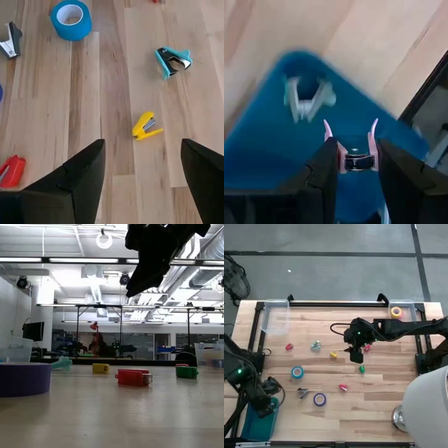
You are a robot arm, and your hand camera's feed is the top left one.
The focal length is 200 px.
Give the depth of the point at (0, 126) relative to the camera. Give it in centimeters.
=> 29.8 centimetres
Give the depth of the yellow stapler at (146, 126) relative to the camera. Give it in centimeters.
=> 26.6 centimetres
Give the depth of the point at (22, 37) relative to the camera. Give it in centimeters.
=> 34.7 centimetres
Give the depth of the point at (127, 173) relative to the camera. Give it in centimeters.
=> 26.1 centimetres
Give the depth of the point at (106, 189) relative to the camera. Give it in centimeters.
=> 25.7 centimetres
